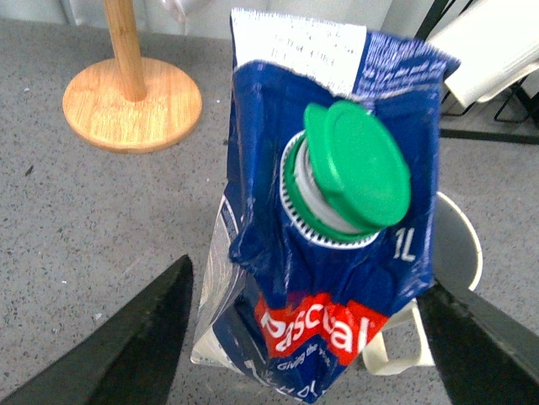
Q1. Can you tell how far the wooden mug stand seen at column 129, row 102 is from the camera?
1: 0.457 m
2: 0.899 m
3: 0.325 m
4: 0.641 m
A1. 3

